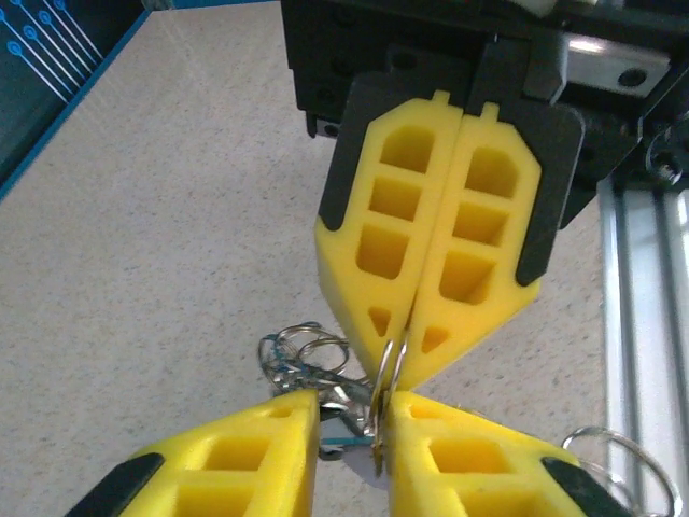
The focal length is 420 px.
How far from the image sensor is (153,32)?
0.707m

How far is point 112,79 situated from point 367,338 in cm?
74.2

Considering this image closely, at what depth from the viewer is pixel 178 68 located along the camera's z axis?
2.065 feet

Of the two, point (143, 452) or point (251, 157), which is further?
point (251, 157)

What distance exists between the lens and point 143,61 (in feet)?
2.179

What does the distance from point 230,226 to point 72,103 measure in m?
0.428

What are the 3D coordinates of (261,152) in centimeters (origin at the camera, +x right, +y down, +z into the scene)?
(-9.8, -12.4, 49.2)

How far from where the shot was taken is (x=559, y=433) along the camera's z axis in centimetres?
28.3

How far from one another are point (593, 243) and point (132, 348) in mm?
420

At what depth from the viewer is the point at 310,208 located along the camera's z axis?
432 mm

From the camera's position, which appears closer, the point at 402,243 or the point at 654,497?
the point at 402,243

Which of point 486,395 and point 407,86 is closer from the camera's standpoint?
point 407,86

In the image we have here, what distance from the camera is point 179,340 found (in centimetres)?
38.4

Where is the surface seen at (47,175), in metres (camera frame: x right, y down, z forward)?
(-0.402, -0.112, 0.562)

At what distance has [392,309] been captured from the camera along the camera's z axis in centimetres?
9.0

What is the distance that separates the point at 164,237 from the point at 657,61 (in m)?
0.448

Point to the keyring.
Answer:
(384, 372)

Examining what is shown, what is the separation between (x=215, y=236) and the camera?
1.444ft
